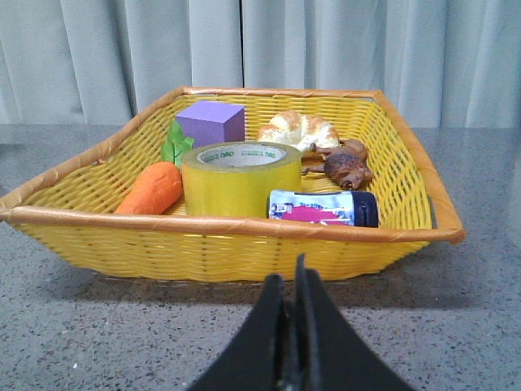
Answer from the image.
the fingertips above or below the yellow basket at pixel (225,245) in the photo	below
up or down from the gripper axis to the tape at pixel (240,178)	down
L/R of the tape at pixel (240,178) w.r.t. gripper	left
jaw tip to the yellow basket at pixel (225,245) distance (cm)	15.5
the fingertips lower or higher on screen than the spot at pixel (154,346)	higher
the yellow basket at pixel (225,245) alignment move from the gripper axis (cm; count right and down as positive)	[-3.9, 5.6]
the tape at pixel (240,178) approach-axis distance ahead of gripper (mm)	240
